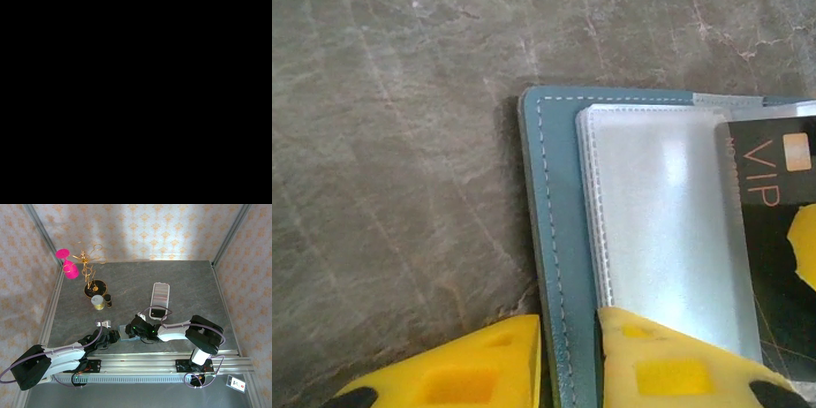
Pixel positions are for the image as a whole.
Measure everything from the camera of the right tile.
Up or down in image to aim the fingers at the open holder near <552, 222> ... up
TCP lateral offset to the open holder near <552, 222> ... 0.5 cm to the left
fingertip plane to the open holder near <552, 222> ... 1.3 cm
